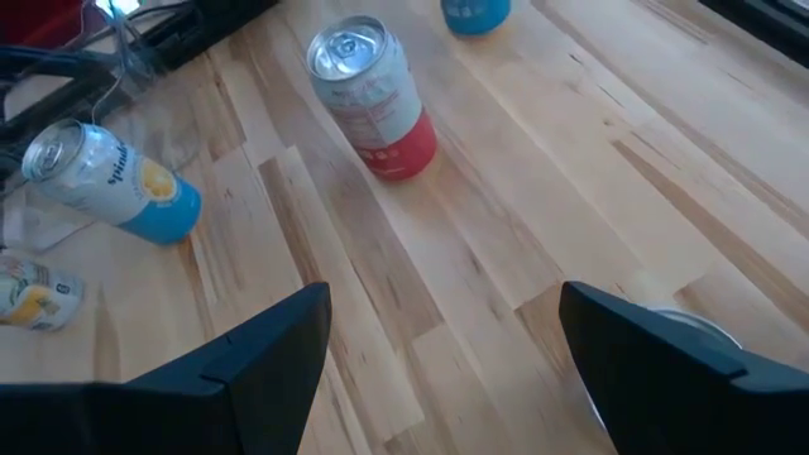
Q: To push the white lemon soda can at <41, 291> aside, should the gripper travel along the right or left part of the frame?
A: Left.
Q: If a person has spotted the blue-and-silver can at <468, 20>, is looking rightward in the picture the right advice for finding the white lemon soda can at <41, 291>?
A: No.
